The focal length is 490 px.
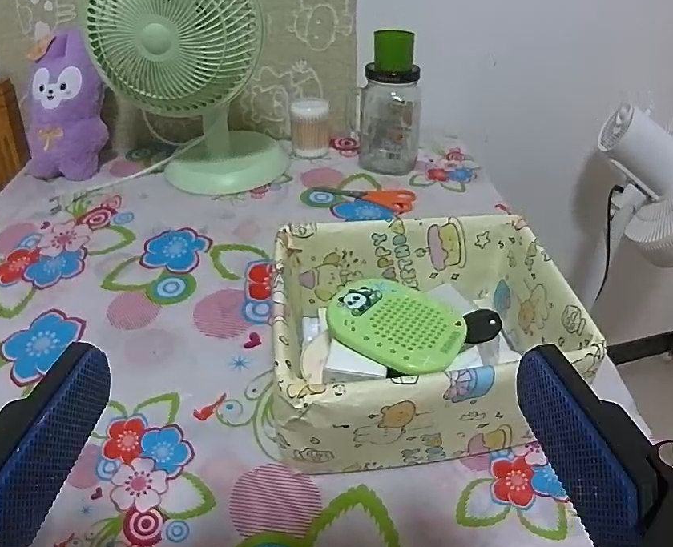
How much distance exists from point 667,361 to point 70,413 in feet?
5.357

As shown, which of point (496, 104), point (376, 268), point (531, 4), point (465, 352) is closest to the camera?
point (465, 352)

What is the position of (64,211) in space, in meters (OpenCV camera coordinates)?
(-0.352, -0.073, 0.568)

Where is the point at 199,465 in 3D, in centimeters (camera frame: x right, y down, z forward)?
(-9.1, 13.3, 30.9)

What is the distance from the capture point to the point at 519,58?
70.7cm

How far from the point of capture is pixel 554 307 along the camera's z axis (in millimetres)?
315

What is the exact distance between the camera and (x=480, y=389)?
257 millimetres

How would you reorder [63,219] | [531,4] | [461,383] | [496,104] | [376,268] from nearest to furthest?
[461,383] < [376,268] < [63,219] < [531,4] < [496,104]

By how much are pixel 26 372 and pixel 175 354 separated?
0.137 m

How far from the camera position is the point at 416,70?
575mm

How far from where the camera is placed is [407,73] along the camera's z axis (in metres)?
0.571

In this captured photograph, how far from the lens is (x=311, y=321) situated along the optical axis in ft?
1.323

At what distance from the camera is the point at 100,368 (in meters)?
0.105

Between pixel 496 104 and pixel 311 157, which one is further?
pixel 496 104

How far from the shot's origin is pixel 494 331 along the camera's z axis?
1.060 feet

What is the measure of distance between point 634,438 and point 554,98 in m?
0.821

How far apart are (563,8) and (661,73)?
0.270m

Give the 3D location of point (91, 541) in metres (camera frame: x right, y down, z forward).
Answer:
(-0.150, 0.176, 0.252)

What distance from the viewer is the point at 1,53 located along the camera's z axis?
59.9cm

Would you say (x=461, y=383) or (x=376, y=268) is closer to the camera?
(x=461, y=383)

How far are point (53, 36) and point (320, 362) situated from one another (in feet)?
2.050

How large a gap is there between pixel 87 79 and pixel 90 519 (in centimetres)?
57.3
